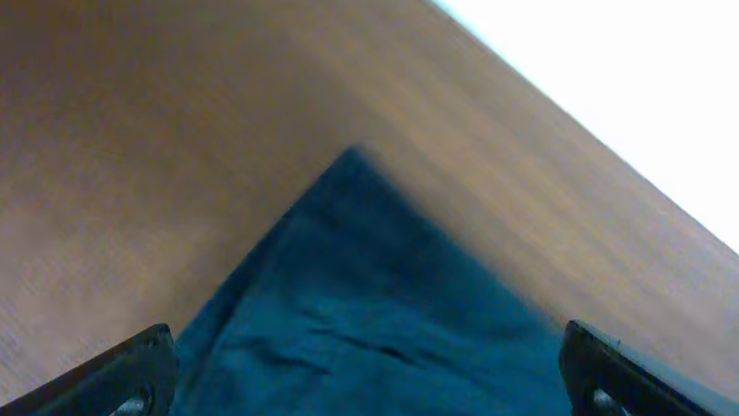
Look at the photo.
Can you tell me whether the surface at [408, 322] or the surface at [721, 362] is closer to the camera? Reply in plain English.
That would be the surface at [408, 322].

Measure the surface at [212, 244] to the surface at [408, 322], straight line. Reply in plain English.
They're about 12.2cm apart.

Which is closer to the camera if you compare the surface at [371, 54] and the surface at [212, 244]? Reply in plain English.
The surface at [212, 244] is in front.

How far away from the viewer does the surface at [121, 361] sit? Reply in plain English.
Approximately 7.6cm.

